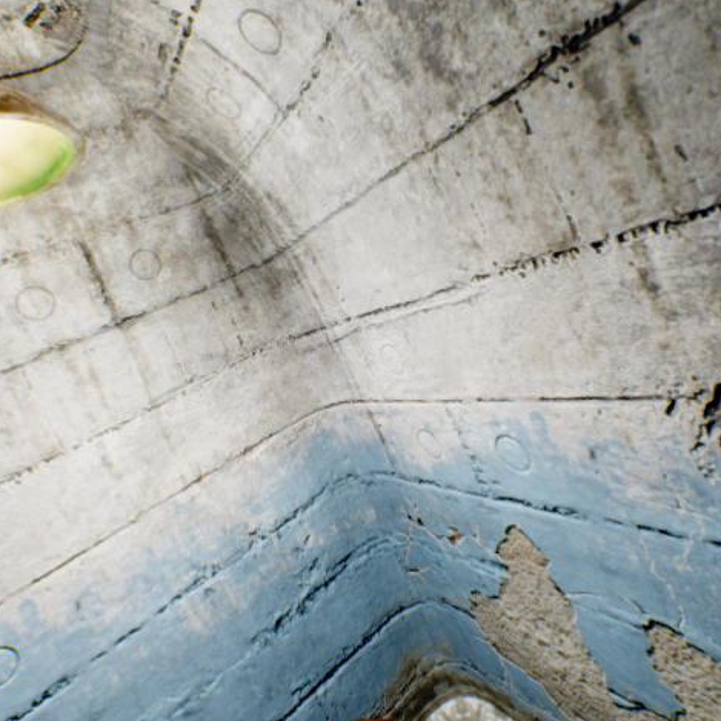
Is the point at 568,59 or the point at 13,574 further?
the point at 13,574

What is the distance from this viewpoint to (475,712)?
90.8 inches

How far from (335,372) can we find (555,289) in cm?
113

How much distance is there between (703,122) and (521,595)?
1.51 metres

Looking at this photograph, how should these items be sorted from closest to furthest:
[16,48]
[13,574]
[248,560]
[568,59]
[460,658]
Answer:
1. [568,59]
2. [16,48]
3. [13,574]
4. [248,560]
5. [460,658]

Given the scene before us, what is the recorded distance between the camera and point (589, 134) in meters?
0.85

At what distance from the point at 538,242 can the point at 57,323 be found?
1571 mm

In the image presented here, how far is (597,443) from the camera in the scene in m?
1.17

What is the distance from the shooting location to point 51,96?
1.39m

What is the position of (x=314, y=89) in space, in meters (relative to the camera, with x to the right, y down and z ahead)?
(-0.12, -0.70, 1.22)

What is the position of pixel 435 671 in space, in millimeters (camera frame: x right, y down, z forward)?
(341, 1411, 2377)

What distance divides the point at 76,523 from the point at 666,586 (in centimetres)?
176

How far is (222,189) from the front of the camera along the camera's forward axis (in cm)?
183

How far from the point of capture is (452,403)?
1527 millimetres

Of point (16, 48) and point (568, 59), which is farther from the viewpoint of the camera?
point (16, 48)

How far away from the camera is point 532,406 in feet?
4.18

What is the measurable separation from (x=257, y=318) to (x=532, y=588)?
140 centimetres

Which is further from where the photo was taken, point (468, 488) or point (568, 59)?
point (468, 488)

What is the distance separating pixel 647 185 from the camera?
2.71ft

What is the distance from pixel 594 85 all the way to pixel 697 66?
5.8 inches

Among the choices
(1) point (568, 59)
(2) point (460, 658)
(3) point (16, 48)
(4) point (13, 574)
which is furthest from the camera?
(2) point (460, 658)

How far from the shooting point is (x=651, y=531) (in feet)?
3.84

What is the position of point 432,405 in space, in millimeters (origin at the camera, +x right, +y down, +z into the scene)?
(231, 138, 1613)
